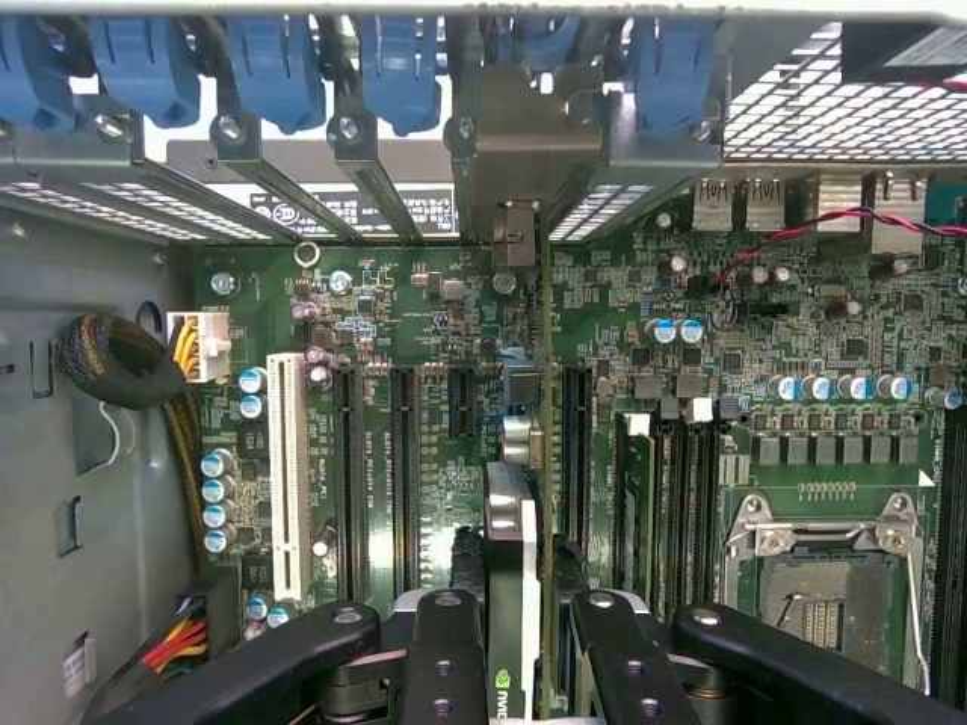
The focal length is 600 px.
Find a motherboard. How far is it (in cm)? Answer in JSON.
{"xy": [747, 434], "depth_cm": 21.8}
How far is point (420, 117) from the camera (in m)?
0.10
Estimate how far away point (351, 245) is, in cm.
21.1
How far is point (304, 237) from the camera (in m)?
0.20
